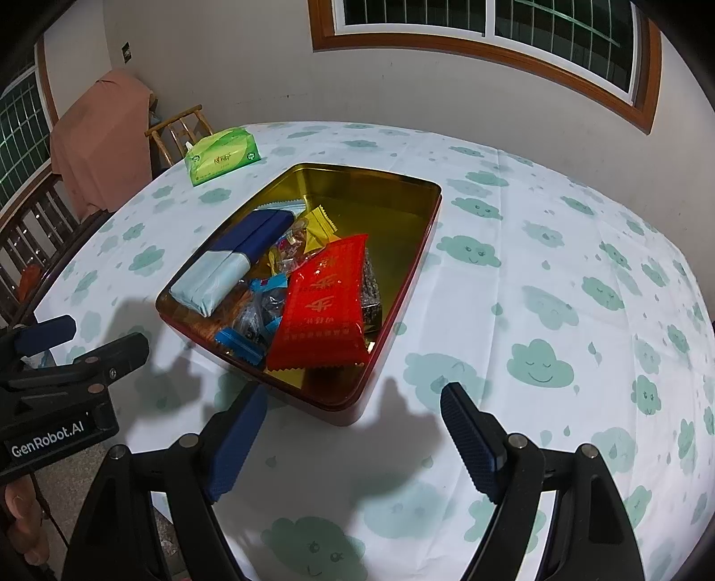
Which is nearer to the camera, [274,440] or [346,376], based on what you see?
[274,440]

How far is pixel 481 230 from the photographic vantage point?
27.9cm

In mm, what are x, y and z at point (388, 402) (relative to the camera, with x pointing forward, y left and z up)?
(178, -25, -63)

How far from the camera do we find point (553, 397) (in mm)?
164

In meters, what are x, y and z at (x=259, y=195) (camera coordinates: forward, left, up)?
(0.257, 0.096, 0.119)

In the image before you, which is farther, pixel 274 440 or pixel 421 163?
pixel 421 163

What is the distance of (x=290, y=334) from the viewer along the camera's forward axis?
15.6cm

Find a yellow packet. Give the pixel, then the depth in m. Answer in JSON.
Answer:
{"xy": [317, 227], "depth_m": 0.185}

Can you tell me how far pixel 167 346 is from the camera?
8.36 inches

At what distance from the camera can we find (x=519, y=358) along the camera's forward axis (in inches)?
7.38

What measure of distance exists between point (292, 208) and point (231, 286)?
0.087 metres

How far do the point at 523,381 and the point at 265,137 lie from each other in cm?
65.5

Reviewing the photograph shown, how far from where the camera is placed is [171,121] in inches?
42.89

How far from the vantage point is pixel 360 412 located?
0.540 ft

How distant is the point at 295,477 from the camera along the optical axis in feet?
0.491

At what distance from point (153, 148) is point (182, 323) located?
2227 mm

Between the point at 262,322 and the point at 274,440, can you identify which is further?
the point at 262,322

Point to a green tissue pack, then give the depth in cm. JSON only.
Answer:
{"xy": [221, 156], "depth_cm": 38.7}

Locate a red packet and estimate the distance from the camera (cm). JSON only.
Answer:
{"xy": [323, 304], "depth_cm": 16.7}

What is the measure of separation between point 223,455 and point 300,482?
10.4 centimetres
